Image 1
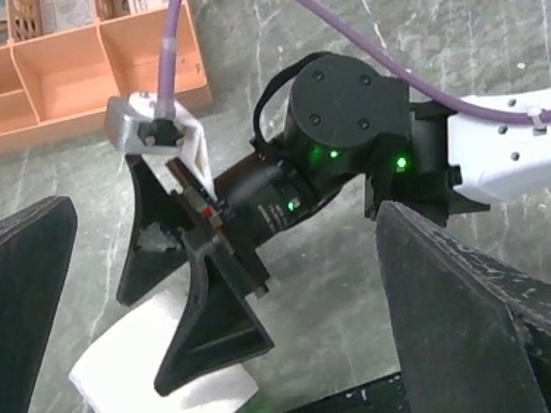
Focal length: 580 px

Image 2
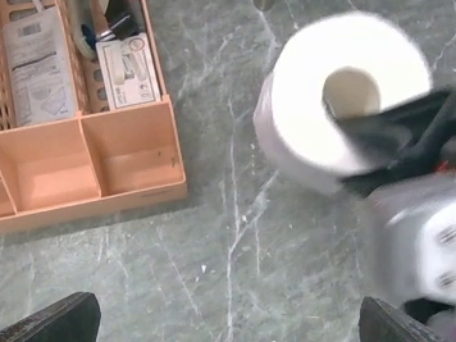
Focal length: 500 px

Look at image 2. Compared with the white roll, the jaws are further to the left in the image.
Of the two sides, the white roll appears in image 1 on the left.
